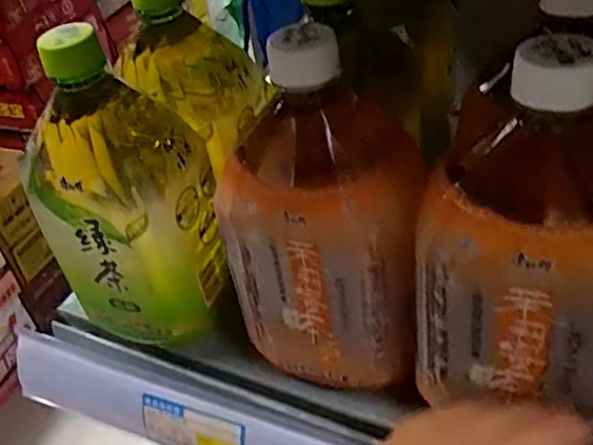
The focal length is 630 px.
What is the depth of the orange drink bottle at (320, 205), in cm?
32.4
